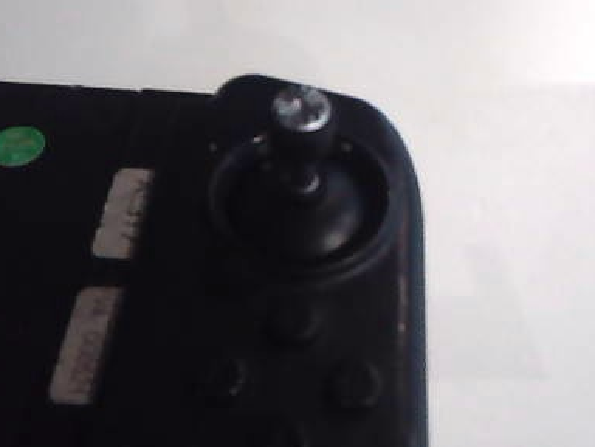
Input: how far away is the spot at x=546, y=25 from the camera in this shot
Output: That's 17.6 cm.
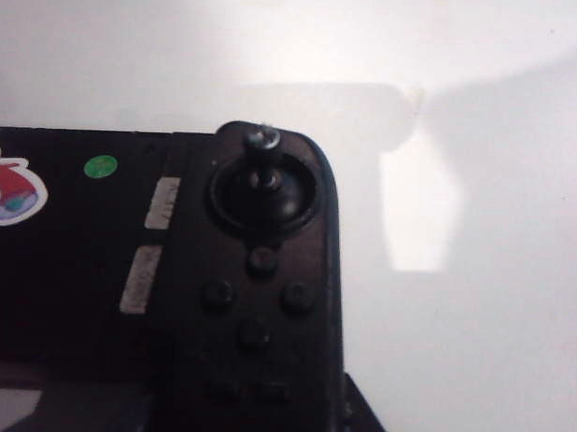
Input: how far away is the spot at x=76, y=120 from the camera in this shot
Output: That's 17.7 cm.
